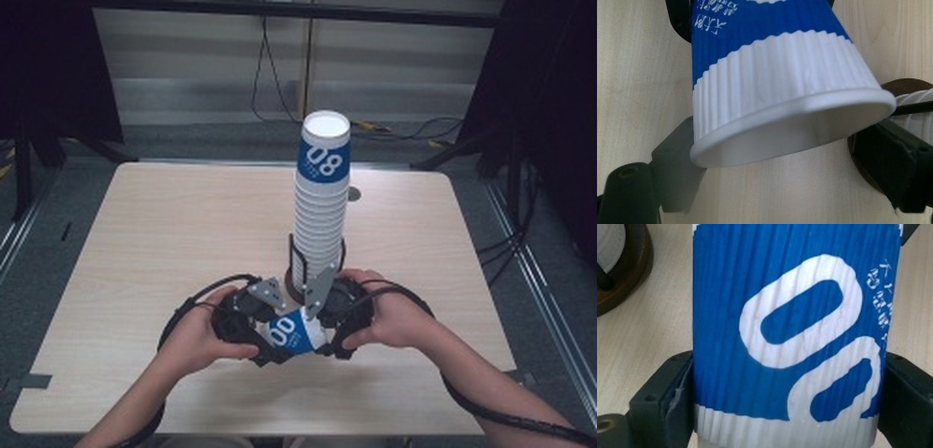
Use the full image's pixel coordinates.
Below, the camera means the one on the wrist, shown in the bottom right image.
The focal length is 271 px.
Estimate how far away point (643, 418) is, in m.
0.063
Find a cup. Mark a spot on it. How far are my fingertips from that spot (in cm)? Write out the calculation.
Where the fingertips would meet: at (780, 369), depth ≈ 11.4 cm
Cup: at (787, 326), depth ≈ 6.0 cm
Ahead = object depth - fingertip depth = 6.0 - 11.4 = -5.4 cm
Right of the fingertips ≈ -0.3 cm
Down from the fingertips ≈ -1.3 cm
Straight-line distance = √(ahead² + right² + down²) = √((-5.4)² + (-0.3)² + (-1.3)²) = 5.6 cm
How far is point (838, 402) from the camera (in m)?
0.065
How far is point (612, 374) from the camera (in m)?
0.154
